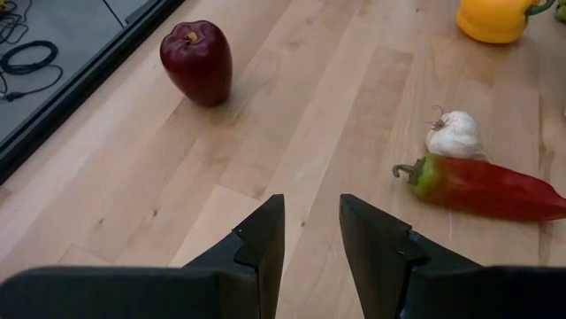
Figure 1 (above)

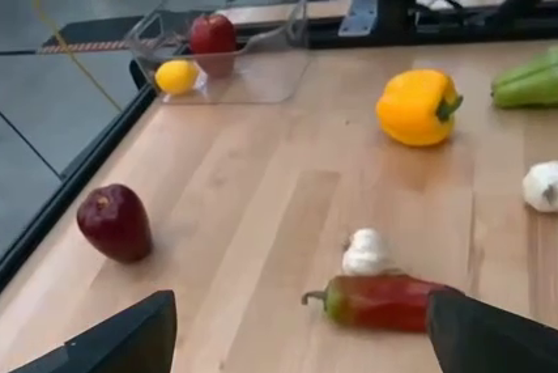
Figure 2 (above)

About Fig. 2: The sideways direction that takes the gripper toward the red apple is left.
